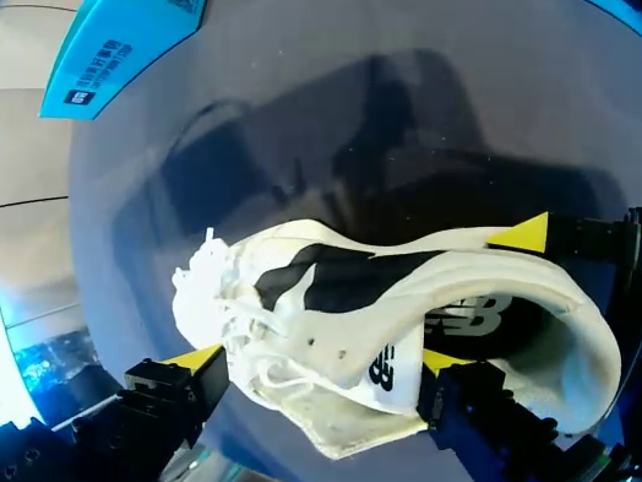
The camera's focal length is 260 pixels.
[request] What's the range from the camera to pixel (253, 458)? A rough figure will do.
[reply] 28 centimeters
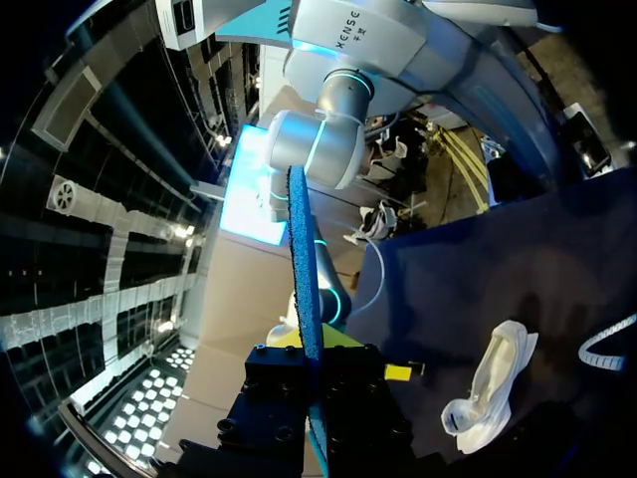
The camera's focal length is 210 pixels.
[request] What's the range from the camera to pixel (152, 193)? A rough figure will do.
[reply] 400 centimeters
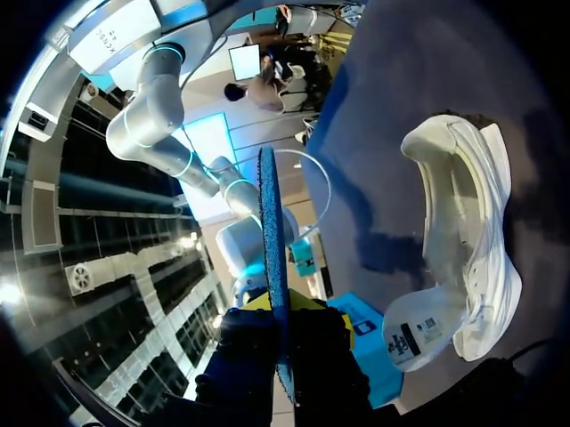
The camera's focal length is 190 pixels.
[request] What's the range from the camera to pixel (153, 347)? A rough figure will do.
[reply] 285 centimeters
